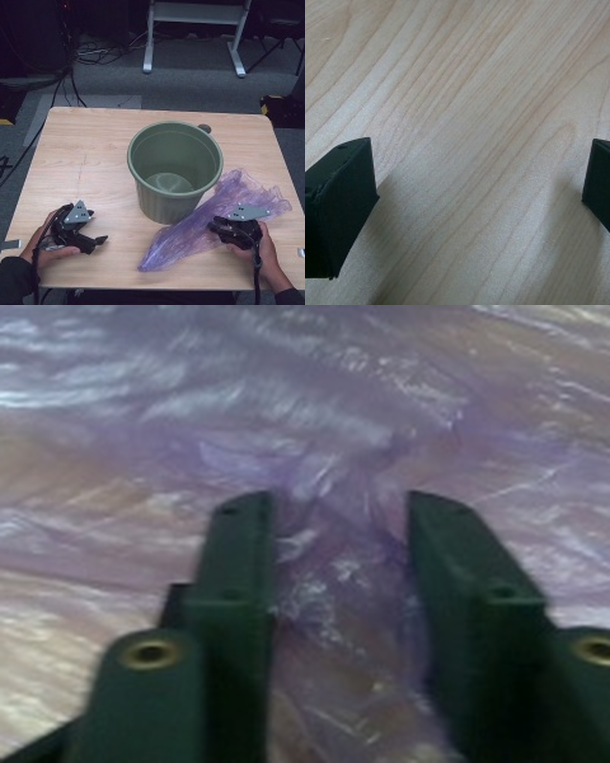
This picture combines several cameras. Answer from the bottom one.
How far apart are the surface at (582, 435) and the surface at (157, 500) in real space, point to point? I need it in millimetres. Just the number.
70

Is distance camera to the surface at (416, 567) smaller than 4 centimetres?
No

